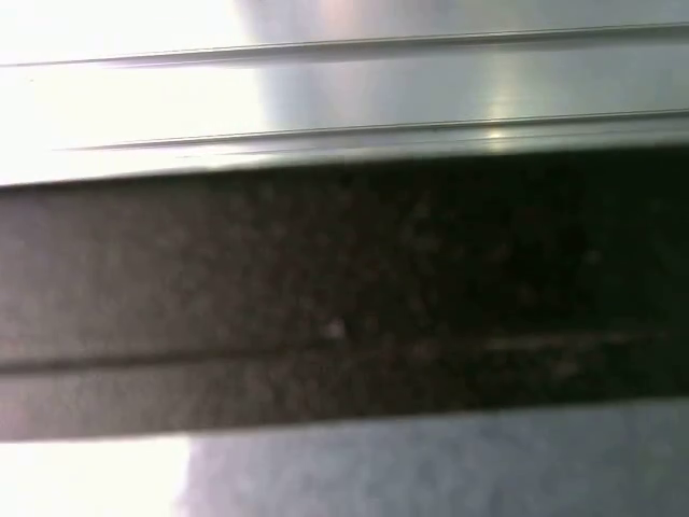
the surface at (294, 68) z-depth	0.190 m
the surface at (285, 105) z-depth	0.190 m
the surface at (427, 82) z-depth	0.189 m
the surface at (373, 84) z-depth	0.189 m
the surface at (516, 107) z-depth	0.189 m
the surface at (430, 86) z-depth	0.189 m
